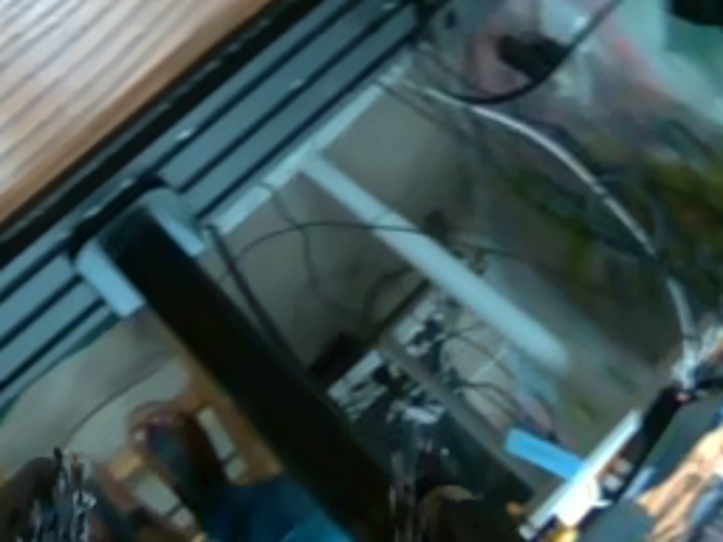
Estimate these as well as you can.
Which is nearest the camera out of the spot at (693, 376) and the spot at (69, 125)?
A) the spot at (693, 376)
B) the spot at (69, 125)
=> B) the spot at (69, 125)
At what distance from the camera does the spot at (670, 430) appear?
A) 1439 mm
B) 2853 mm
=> A) 1439 mm
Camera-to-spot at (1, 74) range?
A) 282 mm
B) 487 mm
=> A) 282 mm
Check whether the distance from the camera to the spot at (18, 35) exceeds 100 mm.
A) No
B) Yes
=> B) Yes
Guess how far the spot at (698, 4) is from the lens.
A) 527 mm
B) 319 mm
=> B) 319 mm
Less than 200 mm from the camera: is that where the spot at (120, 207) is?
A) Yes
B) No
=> B) No
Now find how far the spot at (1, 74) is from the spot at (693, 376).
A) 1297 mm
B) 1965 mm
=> A) 1297 mm
